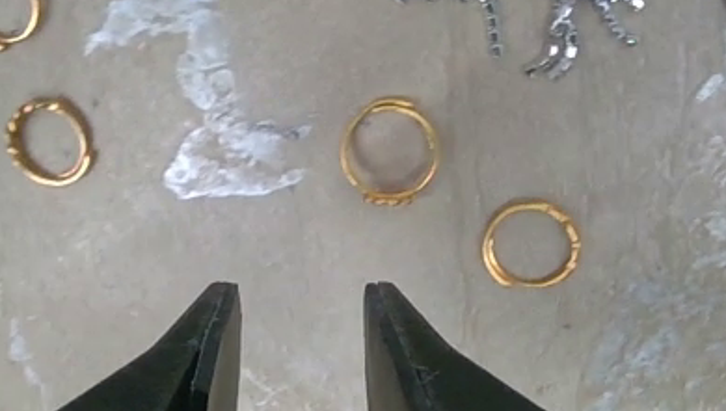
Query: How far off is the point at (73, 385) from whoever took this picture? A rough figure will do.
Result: About 21 centimetres.
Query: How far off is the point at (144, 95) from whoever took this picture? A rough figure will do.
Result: About 19 centimetres.
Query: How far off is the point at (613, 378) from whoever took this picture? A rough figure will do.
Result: About 19 centimetres.
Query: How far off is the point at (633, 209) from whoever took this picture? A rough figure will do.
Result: About 18 centimetres.
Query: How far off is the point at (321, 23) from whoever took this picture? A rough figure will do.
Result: About 18 centimetres.
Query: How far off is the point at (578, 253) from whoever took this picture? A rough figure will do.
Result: About 18 centimetres.
